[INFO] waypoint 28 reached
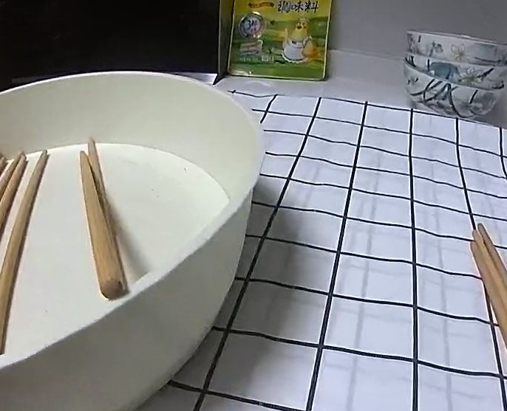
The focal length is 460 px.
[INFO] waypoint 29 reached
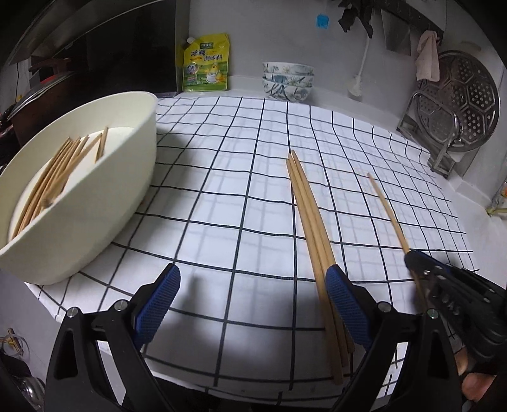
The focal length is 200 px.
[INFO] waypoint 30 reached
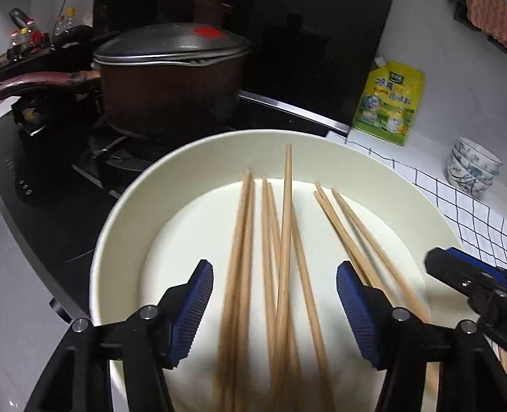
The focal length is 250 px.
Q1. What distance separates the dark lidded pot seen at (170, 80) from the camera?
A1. 20.1 centimetres

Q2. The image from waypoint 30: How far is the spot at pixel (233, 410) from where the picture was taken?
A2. 11.6 centimetres

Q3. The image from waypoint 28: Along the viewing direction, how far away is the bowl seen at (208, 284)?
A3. 16.8 centimetres

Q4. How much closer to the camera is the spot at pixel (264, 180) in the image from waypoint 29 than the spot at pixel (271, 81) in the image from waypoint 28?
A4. 35.9 centimetres

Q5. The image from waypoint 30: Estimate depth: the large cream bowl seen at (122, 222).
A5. 15.3 centimetres

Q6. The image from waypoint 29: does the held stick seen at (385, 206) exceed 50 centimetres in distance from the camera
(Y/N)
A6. N

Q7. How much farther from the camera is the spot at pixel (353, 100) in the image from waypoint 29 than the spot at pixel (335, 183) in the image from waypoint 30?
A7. 16.3 centimetres

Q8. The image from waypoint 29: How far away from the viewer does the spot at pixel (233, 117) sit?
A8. 31.2 centimetres

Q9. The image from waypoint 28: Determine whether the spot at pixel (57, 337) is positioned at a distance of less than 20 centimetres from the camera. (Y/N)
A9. Y

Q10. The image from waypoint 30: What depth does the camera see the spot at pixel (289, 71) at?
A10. 44.2 centimetres

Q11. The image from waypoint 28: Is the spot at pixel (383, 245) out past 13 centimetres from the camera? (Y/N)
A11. Y

